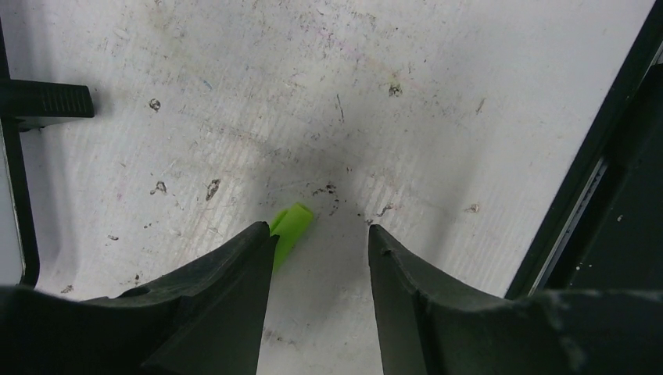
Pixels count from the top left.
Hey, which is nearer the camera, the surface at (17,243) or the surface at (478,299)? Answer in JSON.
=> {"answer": "surface at (478,299)"}
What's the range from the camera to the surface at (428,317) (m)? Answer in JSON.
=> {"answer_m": 0.060}
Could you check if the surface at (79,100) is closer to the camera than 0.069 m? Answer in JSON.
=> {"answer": false}
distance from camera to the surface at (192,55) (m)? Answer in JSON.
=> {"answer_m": 0.148}
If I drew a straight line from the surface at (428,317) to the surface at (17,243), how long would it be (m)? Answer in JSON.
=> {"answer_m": 0.157}
